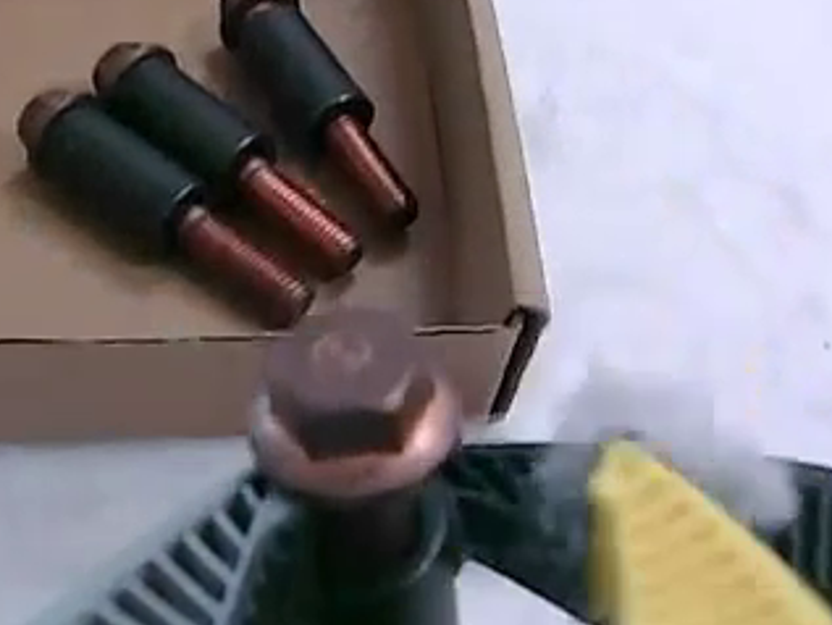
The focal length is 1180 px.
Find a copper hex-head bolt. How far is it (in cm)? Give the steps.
Pixel: (321, 106)
Edges: (285, 128), (352, 82)
Size in the image = √((352 - 285)² + (128 - 82)²) = 81 px
True size ≈ 1.8 cm
Distance from the camera = focal length · true size / size in the image = 1180 · 1.8 / 81 = 26.2 cm
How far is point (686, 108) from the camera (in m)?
0.287
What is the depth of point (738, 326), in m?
0.250
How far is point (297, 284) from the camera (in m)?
0.241
